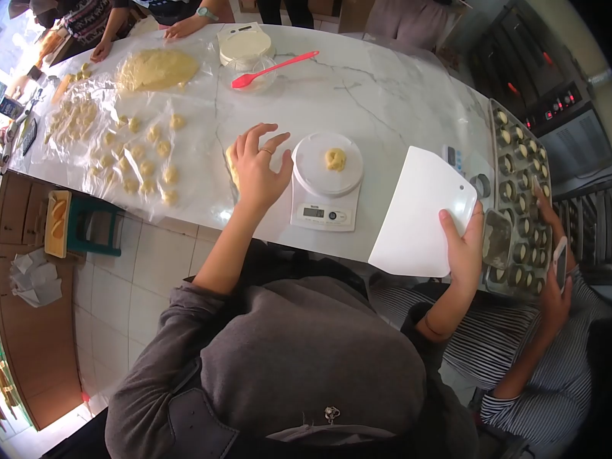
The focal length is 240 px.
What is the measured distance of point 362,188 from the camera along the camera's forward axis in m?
0.460

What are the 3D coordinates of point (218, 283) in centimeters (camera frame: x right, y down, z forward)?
(-12.3, 7.7, 31.0)

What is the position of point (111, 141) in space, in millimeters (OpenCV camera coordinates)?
(-462, -211, 390)

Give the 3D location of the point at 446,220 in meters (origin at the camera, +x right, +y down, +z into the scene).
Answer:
(0.191, -0.011, 0.278)

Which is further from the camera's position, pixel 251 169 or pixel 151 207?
pixel 151 207

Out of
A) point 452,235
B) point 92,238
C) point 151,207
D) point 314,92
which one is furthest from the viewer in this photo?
point 92,238

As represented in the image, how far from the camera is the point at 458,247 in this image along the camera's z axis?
260 mm

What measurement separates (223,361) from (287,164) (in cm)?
27.8

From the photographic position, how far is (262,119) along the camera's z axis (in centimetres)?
45.1

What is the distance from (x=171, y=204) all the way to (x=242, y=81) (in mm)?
300

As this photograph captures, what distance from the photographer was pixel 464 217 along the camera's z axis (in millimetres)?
274

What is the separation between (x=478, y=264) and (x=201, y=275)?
1.276ft

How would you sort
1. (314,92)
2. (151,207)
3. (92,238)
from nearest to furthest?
(151,207) → (314,92) → (92,238)

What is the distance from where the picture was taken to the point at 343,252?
0.434 meters

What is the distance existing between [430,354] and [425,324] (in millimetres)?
52

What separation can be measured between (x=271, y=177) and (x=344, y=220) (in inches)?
6.78

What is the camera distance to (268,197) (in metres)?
0.330

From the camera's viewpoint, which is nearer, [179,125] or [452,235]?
[452,235]

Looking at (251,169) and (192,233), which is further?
(192,233)

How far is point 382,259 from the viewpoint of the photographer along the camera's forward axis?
33.7cm

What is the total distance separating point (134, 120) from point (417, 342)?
2.390 feet

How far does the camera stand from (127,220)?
113.5cm

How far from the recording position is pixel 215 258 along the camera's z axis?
32.1cm
